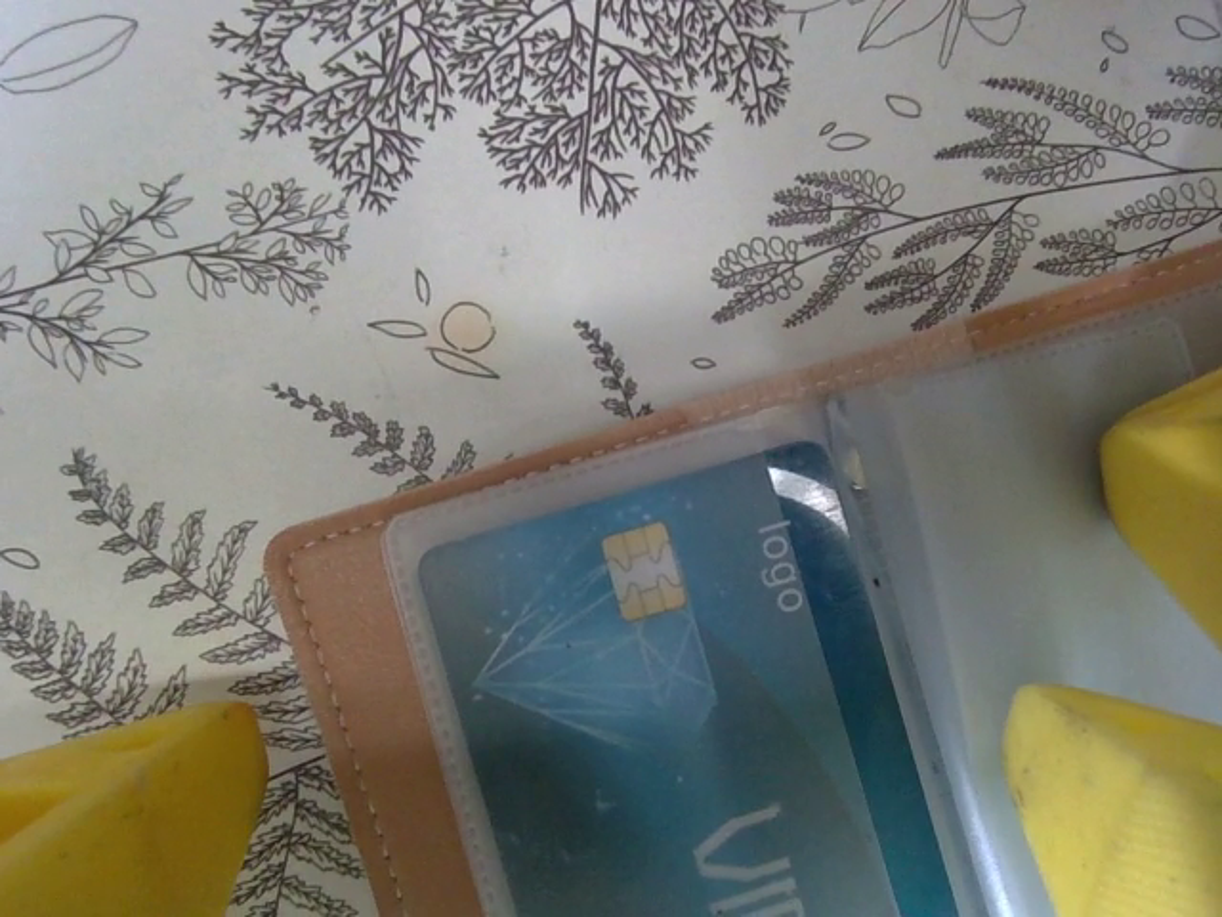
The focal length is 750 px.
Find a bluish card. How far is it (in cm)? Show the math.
Location: (663, 660)
Edge pixels: (480, 792), (888, 675)
Size in pixels = √((888 - 480)² + (792 - 675)²) = 424 px
True size ≈ 5.6 cm
Distance = focal length × true size / size in pixels = 750 × 5.6 / 424 = 9.9 cm
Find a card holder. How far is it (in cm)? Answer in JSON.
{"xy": [923, 467], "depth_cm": 10.2}
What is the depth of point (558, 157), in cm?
10.6
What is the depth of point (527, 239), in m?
0.106
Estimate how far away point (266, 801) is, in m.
0.100
